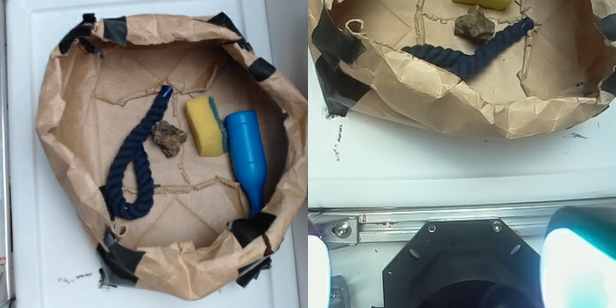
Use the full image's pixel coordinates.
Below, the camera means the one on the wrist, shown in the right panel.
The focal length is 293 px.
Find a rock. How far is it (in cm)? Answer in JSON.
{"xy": [475, 24], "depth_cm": 27.5}
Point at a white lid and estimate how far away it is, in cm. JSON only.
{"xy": [449, 166], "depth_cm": 28.5}
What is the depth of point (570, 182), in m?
0.28
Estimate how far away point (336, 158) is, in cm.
28.7
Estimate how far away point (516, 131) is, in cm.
19.8
